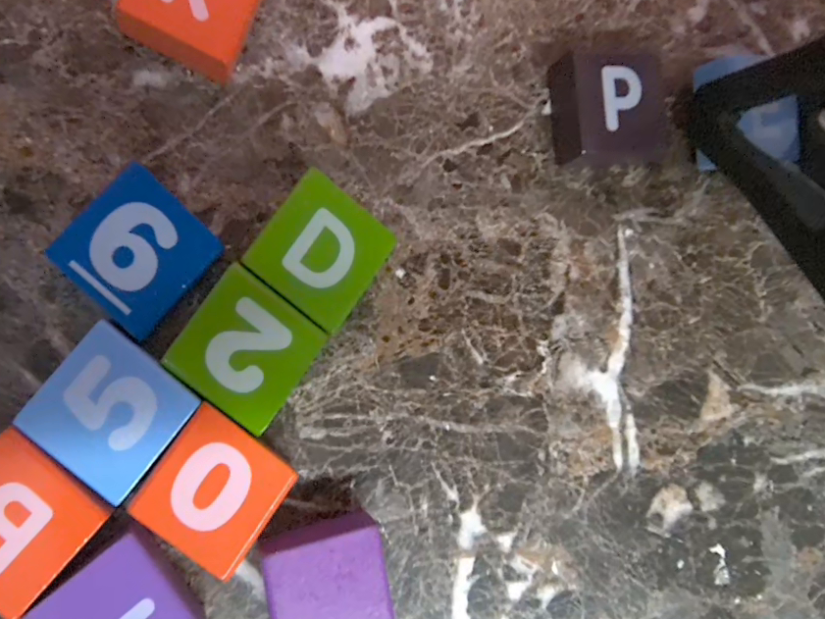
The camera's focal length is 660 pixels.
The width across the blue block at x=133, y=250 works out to 2.9 centimetres.
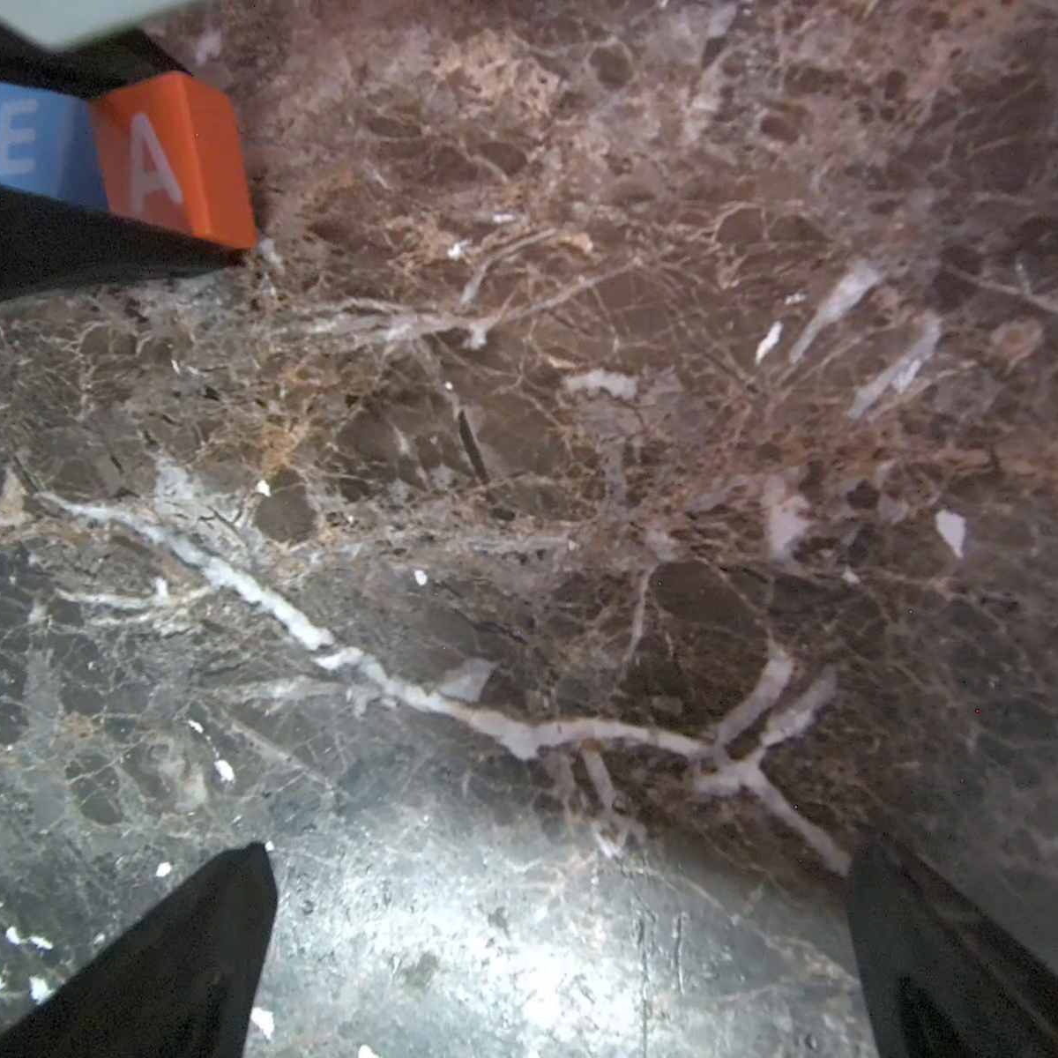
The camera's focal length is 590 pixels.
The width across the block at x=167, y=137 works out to 3.1 centimetres.
